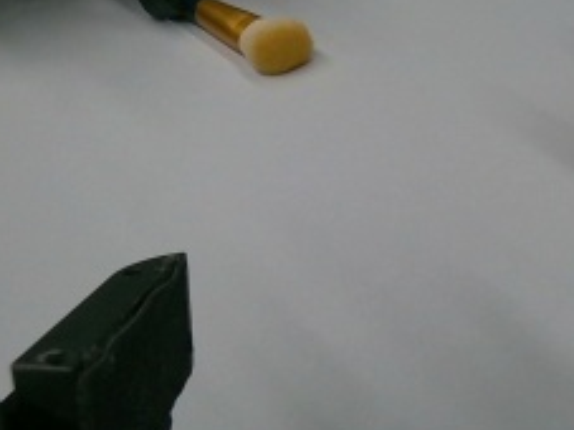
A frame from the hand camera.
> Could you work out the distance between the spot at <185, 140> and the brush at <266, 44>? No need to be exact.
7 cm
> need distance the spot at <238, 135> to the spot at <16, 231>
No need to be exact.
10 cm
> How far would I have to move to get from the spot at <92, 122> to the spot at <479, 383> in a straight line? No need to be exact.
22 cm
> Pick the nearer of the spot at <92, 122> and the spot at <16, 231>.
the spot at <16, 231>
